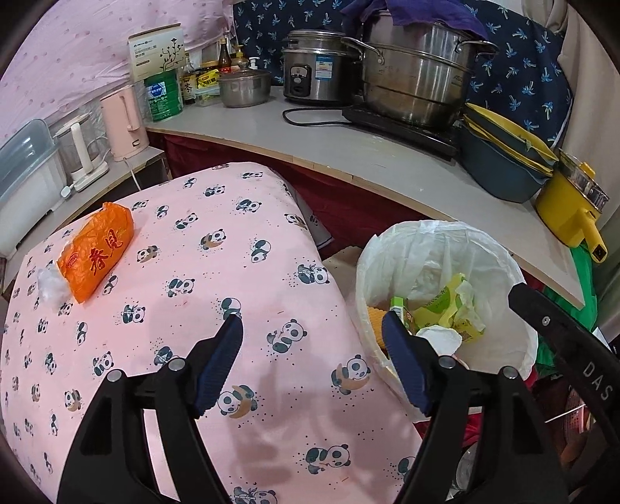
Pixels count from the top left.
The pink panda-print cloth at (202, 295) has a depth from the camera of 23.8 cm.
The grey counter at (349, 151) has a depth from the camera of 41.4 cm.
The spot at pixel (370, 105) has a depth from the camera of 48.8 cm.
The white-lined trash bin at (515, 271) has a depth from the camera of 23.9 cm.
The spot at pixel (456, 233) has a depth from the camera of 29.3 cm.
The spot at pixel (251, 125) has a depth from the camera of 51.6 cm.
